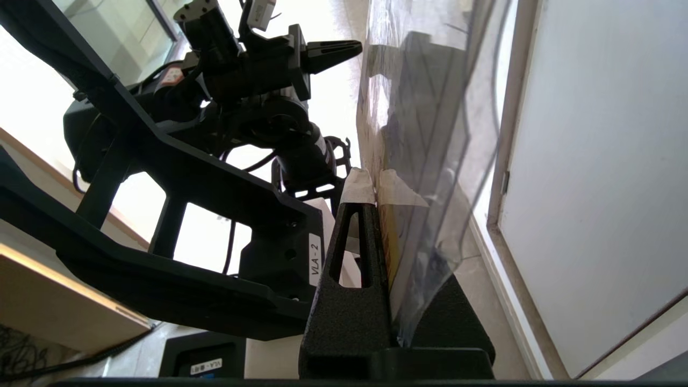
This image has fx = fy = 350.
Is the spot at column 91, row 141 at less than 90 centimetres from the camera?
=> yes
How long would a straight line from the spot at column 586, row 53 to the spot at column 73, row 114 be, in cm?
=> 77.7
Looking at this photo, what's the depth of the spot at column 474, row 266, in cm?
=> 144.5
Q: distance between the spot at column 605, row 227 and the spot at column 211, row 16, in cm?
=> 70.9
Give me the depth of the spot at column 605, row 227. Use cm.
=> 61.7
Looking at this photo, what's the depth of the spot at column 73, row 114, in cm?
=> 45.2
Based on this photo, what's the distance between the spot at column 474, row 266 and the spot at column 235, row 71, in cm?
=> 128.9
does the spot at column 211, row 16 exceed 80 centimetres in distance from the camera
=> no
